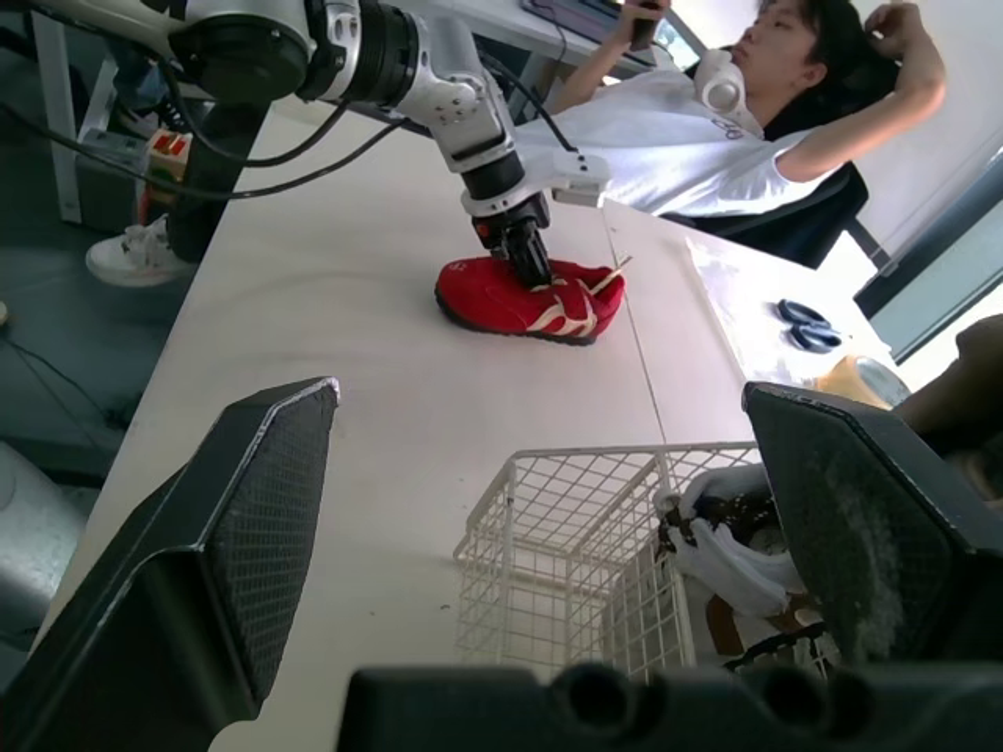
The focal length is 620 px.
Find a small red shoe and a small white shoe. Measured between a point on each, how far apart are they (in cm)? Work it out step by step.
Small red shoe: pixel (481, 296), depth: about 48.9 cm
Small white shoe: pixel (133, 259), depth: about 105.8 cm
Difference in the image plane: about 63.2 cm
Depth difference = 105.8 - 48.9 = 56.9 cm
Total distance = sqrt(difference in the image plane^2 + depth difference^2) = sqrt(63.2^2 + 56.9^2) = 85.0 cm
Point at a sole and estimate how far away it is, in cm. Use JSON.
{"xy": [447, 312], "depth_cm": 50.5}
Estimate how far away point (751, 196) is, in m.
0.978
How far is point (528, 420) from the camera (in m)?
0.469
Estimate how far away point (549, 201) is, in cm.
68.9
